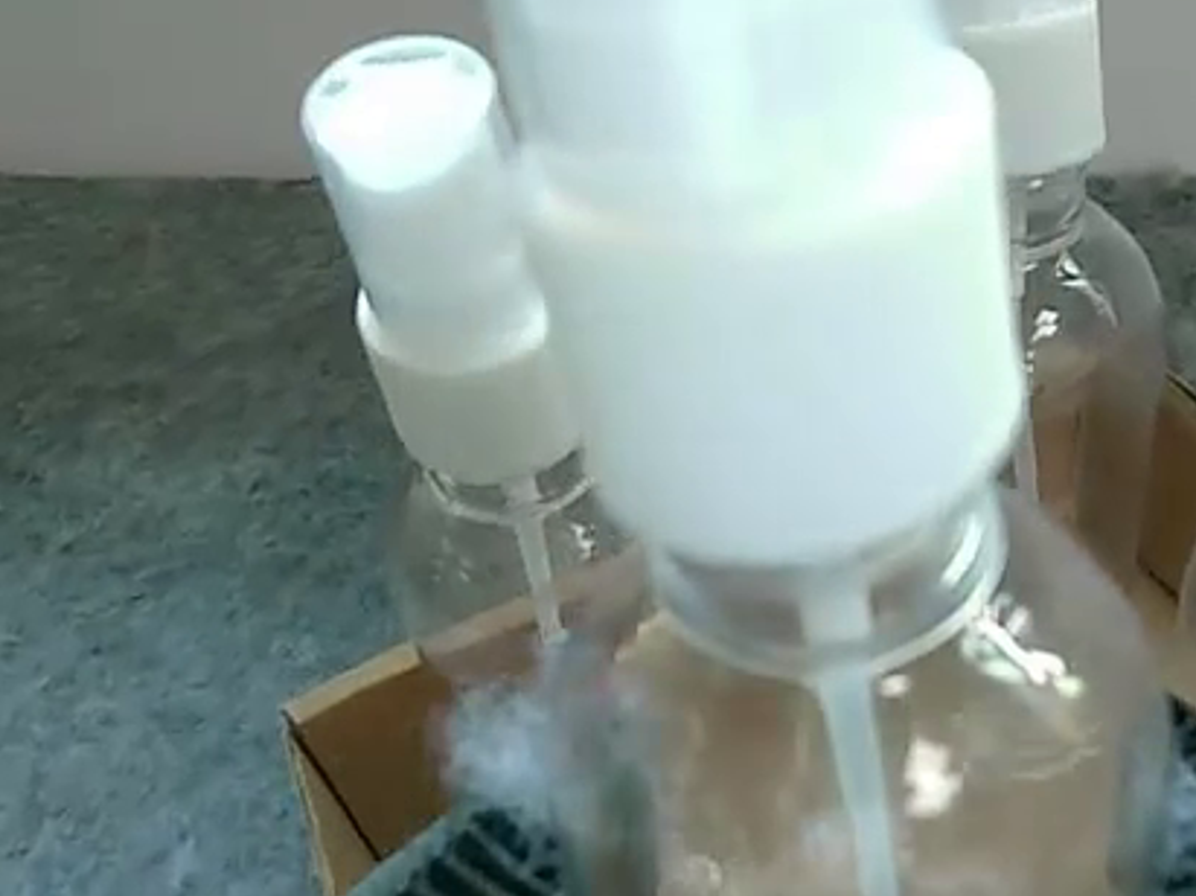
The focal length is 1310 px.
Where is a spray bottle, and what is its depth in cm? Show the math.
Pixel: (501, 519)
Endpoints: (366, 47), (515, 598)
Size in pixels = √((515 − 366)² + (598 − 47)²) = 571 px
Actual size ≈ 6.2 cm
Depth = focal length × actual size ÷ size in pixels = 1310 × 6.2 ÷ 571 = 14.2 cm
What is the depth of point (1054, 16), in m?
0.147
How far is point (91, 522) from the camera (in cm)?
30.2
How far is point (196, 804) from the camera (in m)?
0.244
